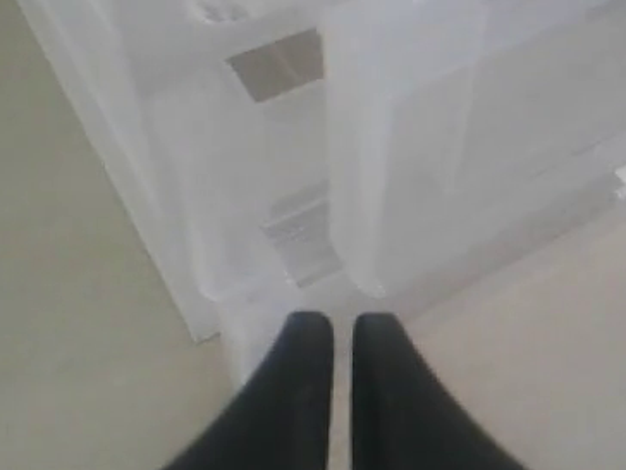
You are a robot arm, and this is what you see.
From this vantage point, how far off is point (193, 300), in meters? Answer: 0.35 m
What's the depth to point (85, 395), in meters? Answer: 0.33 m
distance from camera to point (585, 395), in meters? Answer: 0.32 m
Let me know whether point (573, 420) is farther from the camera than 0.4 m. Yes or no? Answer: No
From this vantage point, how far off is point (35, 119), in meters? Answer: 0.40 m
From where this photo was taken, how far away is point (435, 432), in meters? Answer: 0.09 m
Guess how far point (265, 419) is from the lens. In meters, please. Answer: 0.10 m
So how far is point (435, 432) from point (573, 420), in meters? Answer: 0.24 m
